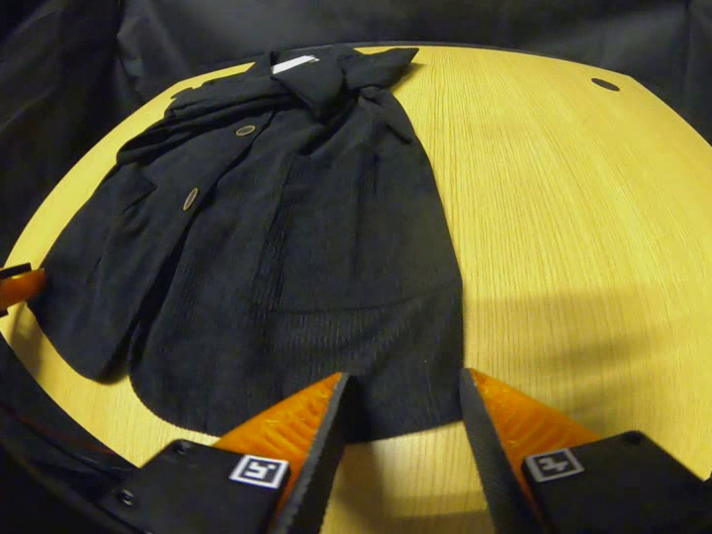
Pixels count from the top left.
Operator: the depth at the spot at x=586, y=244 in inches?
Robot: 7.1 inches
Operator: How far back from the lens is the spot at x=249, y=186 in inches?
Robot: 9.8 inches
Operator: between the spot at x=347, y=261 and the spot at x=281, y=205 which is further from camera
Robot: The spot at x=281, y=205
Operator: Work out whether the spot at x=502, y=158 or the spot at x=440, y=373 is the more distant one.
Robot: The spot at x=502, y=158
Operator: More than 10 inches between the camera and the spot at x=506, y=316?
Robot: No
Operator: What's the length of the vector from the spot at x=502, y=158 to the spot at x=281, y=205 in inches?
Robot: 7.4 inches
